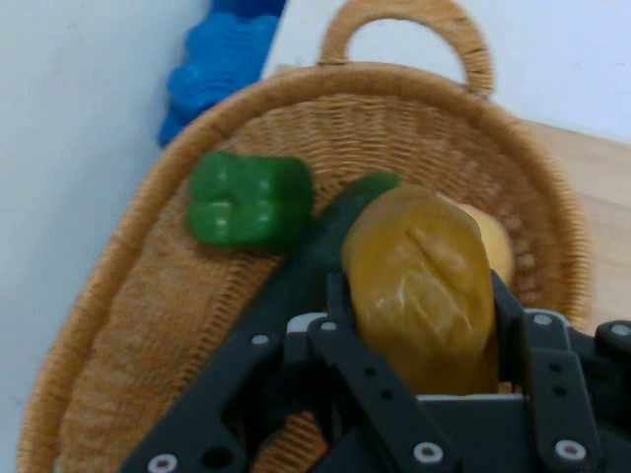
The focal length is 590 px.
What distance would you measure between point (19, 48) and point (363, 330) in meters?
0.499

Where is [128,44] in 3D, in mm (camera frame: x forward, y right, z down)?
(580, -181, -184)

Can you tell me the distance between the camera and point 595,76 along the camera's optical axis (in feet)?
1.402

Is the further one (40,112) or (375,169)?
(40,112)

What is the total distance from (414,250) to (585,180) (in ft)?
0.893

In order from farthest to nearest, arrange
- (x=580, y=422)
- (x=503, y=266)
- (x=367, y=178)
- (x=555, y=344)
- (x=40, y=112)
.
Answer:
(x=40, y=112) > (x=367, y=178) > (x=503, y=266) > (x=555, y=344) > (x=580, y=422)

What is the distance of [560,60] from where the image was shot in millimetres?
439

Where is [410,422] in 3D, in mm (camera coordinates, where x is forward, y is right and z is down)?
(102, 16, 32)

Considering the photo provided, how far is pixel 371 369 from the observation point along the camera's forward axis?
120 mm

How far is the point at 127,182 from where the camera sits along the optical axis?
601 mm

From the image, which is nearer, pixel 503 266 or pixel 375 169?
pixel 503 266

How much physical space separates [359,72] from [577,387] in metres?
0.304

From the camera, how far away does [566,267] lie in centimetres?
30.5

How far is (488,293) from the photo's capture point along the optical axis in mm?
163

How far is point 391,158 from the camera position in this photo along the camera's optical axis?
1.335 ft

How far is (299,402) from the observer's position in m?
0.148

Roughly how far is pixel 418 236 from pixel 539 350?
2.02 inches

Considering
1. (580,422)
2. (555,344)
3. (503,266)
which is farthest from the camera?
(503,266)

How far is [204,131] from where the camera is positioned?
403mm

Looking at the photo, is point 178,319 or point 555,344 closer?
point 555,344

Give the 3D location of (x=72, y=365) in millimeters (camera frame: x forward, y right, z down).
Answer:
(378, -153, 82)

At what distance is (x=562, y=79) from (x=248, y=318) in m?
0.281

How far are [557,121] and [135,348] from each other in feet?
1.067
